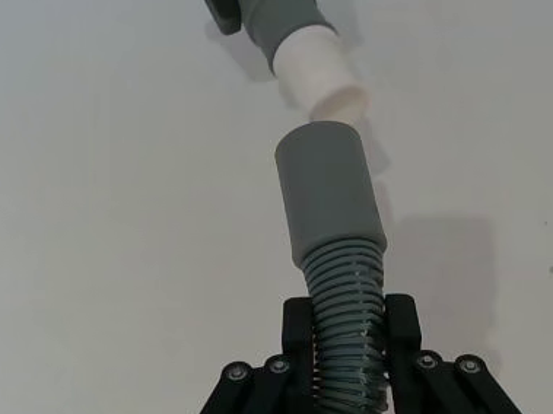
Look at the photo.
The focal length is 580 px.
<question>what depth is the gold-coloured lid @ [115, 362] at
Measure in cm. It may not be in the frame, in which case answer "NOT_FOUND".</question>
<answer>NOT_FOUND</answer>
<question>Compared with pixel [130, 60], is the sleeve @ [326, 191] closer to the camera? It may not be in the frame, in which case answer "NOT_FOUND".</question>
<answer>yes</answer>
